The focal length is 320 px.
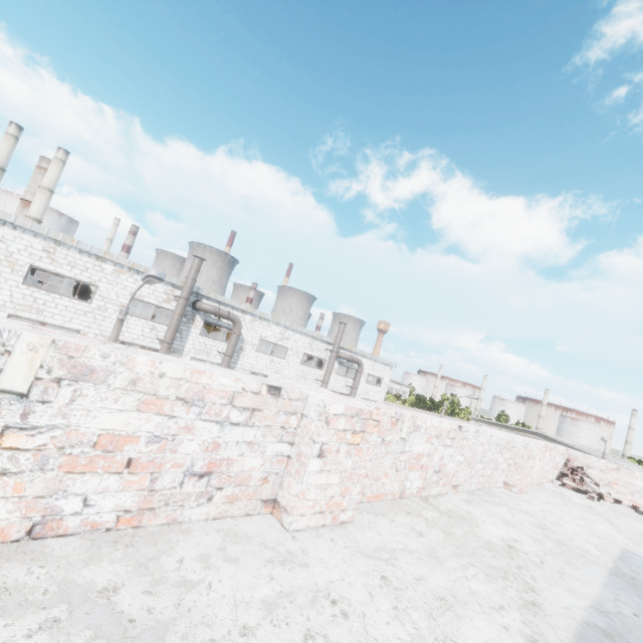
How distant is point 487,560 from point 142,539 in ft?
7.77

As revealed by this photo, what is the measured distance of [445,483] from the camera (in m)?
3.68

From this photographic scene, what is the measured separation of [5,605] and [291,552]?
1.16m

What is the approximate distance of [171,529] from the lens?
5.30ft

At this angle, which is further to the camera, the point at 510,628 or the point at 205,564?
the point at 510,628

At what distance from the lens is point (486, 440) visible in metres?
4.35

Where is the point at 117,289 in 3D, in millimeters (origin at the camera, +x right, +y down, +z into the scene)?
(-11427, -1769, 17969)

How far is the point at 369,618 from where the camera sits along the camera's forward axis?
1442mm

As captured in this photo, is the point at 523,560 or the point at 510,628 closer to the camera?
the point at 510,628

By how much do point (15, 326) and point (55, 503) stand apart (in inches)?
29.4

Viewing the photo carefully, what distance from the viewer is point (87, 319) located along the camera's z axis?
17.3 metres

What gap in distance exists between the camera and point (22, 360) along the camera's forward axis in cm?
121

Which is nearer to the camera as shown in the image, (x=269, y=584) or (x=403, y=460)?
(x=269, y=584)

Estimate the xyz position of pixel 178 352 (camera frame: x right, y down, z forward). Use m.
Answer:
(-9.14, 1.96, 20.53)

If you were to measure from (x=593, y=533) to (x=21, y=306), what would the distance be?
70.5ft

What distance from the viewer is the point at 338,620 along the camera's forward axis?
1.38 metres

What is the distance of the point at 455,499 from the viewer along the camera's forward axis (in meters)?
3.61

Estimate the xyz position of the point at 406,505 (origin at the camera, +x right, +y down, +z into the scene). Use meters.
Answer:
(0.78, 1.69, 2.96)

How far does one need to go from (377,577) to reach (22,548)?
1636 millimetres

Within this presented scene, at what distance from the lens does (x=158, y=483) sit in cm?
159

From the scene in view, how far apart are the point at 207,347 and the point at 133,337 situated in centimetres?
450

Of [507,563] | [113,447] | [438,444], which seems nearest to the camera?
[113,447]

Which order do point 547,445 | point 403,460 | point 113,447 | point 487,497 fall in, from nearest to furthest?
1. point 113,447
2. point 403,460
3. point 487,497
4. point 547,445
